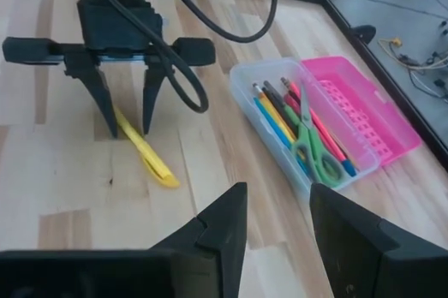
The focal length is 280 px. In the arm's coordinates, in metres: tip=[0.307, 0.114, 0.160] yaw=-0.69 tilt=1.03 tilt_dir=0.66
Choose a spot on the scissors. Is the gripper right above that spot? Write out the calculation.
Scissors: pixel (325, 169)
Spot straight below the gripper: (193, 279)
Gap right in the picture ≈ 0.150 m
Gap up in the picture ≈ 0.138 m
Picture right, in the arm's axes = (cos(yaw), sin(yaw)) = (cos(-0.69), sin(-0.69)) = (0.771, -0.637)
Picture up, in the arm's axes = (-sin(yaw), cos(yaw)) = (0.637, 0.771)
Move = gap right × picture right + gap up × picture up = 0.150 × (0.771, -0.637) + 0.138 × (0.637, 0.771) = (0.204, 0.011) m
Goal = tip + move = (0.307, 0.114) + (0.204, 0.011) = (0.511, 0.125) m
Distance to move = √(0.204² + 0.011²) = 0.204 m
Lined up (within 0.02 m)? 0.204 ≥ 0.02, so no
